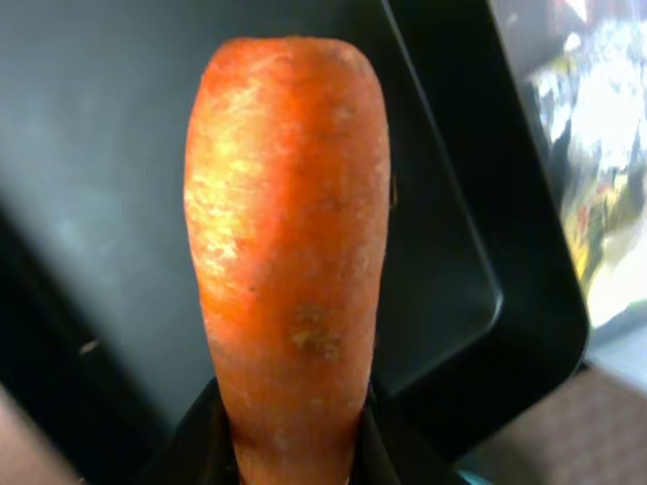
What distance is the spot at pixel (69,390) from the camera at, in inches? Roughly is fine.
6 in
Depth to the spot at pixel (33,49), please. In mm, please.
136 mm
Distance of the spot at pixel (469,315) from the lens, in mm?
210 mm
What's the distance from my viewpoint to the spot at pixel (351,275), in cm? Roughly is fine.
6 cm
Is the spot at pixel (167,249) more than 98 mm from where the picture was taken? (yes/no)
Yes
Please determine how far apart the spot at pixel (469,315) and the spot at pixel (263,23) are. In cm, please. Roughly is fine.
15 cm
